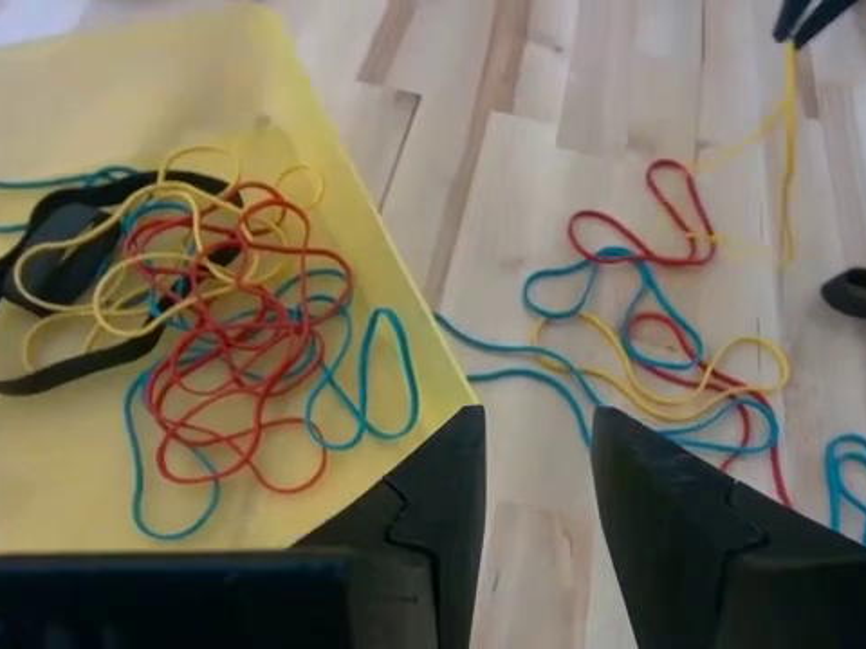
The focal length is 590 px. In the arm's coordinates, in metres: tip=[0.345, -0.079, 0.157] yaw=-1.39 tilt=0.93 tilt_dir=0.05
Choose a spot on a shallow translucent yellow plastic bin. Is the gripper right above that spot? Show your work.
Shallow translucent yellow plastic bin: pixel (69, 105)
Where the gripper would land: (452, 576)
Gap right in the image ≈ -0.206 m
Gap up in the image ≈ 0.212 m
Image right, in the arm's axes = (cos(yaw), sin(yaw)) = (cos(-1.39), sin(-1.39)) = (0.180, -0.984)
Image up, in the arm's axes = (-sin(yaw), cos(yaw)) = (0.984, 0.180)
Move = gap right × image right + gap up × image up = -0.206 × (0.180, -0.984) + 0.212 × (0.984, 0.180) = (0.172, 0.241) m
Goal = tip + move = (0.345, -0.079) + (0.172, 0.241) = (0.517, 0.162) m
Length of the move = √(0.172² + 0.241²) = 0.296 m
Lined up (within 0.02 m)? 0.296 ≥ 0.02, so no
